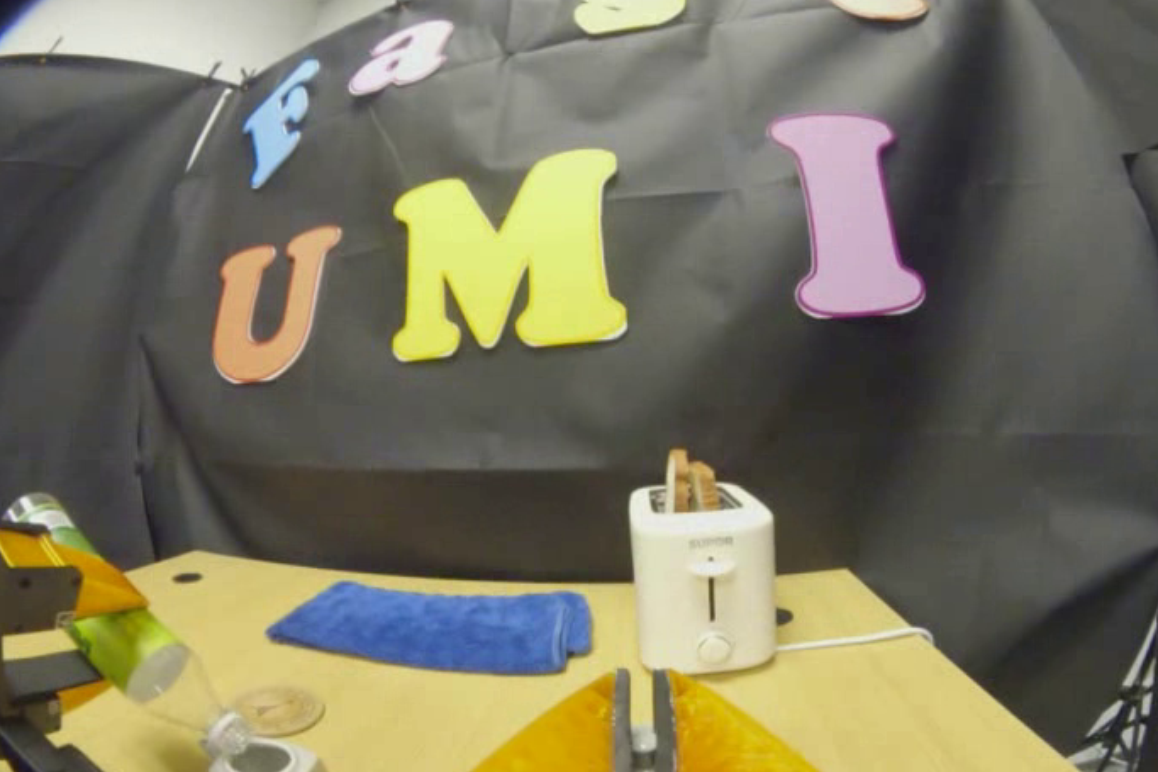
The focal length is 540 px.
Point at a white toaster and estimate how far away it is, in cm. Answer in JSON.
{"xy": [706, 552], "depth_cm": 40.7}
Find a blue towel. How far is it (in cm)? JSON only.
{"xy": [487, 633], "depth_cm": 49.1}
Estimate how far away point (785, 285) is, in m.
0.578
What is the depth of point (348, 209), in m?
0.722
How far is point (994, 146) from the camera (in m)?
0.475
